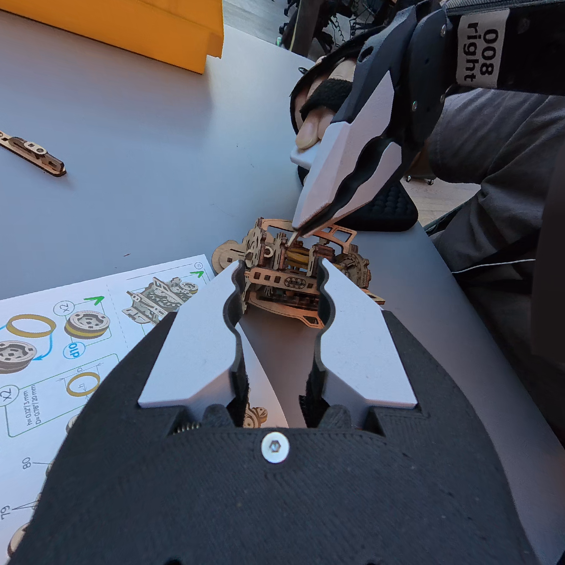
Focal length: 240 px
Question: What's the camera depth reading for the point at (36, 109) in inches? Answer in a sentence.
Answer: From the viewpoint of this photo, the point at (36, 109) is 8.0 inches away.

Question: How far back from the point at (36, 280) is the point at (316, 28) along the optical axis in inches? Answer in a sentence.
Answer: Along the optical axis, the point at (316, 28) is offset behind the point at (36, 280) by 78.5 inches.

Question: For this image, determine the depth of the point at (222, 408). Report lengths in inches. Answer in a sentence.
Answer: From the lens, the point at (222, 408) is about 2.4 inches away.

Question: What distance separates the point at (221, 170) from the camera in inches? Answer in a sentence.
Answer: The camera's distance to the point at (221, 170) comes out to 10.1 inches.

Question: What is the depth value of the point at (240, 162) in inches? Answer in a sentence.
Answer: The distance from the camera to the point at (240, 162) is 10.8 inches.

